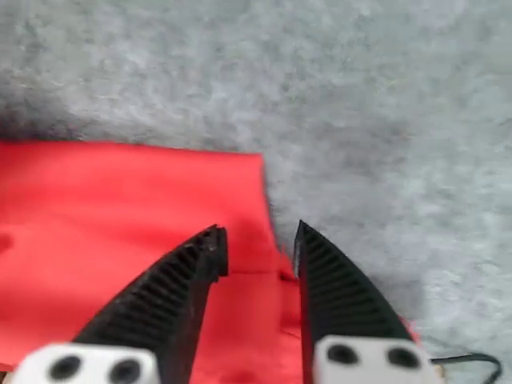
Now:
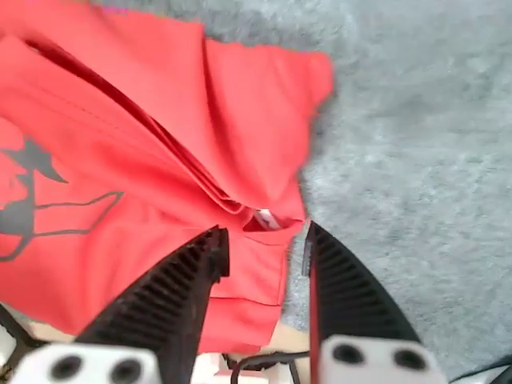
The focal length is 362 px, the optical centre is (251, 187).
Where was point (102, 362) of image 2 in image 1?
on the gripper
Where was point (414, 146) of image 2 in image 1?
out of view
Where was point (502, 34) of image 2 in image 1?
out of view
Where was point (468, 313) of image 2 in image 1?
out of view
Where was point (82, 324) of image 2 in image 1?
hidden
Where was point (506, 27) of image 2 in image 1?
out of view
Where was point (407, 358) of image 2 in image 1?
on the gripper
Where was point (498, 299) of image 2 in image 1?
out of view
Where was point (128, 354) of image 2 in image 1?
on the gripper
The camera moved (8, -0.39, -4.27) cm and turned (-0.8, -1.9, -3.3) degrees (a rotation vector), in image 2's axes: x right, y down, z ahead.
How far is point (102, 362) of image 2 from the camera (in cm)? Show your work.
Match in image 1: it moves with the camera, so can't triangulate
Estimated depth ~ 7.2 cm
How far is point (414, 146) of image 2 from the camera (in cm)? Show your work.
Match in image 1: out of view, so can't triangulate
Estimated depth ~ 16.9 cm
